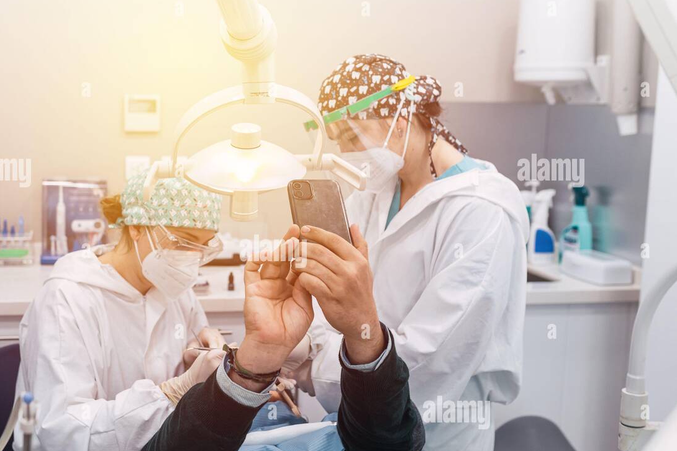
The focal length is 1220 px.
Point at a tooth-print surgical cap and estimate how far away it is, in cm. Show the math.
Location: (376, 80)
Opposite edges: (330, 74), (466, 149)
Span in the image = sqrt((466 - 330)^2 + (149 - 74)^2) = 155 px
Actual span ≈ 30.2 cm
Distance from the camera = focal length * actual span / span in the image = 1220 * 30.2 / 155 = 237.7 cm
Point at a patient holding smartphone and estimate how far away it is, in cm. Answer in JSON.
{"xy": [299, 450], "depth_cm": 214.1}
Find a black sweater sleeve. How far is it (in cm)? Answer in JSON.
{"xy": [381, 424], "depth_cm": 204.0}
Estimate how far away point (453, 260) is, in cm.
237.3
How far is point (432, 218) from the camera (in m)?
2.46
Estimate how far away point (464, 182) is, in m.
2.44
